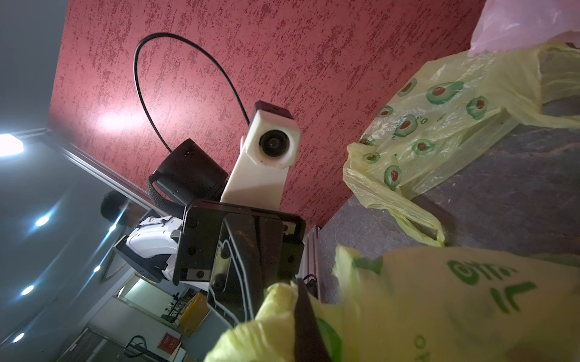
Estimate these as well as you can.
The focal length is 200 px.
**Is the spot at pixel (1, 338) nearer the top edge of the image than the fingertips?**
No.

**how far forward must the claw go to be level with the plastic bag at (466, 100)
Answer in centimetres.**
31.6 cm.

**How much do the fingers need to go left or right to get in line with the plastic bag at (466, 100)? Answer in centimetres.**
31.3 cm to the right.

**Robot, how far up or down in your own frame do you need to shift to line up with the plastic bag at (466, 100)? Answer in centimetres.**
4.2 cm up.

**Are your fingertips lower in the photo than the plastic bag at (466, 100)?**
Yes.

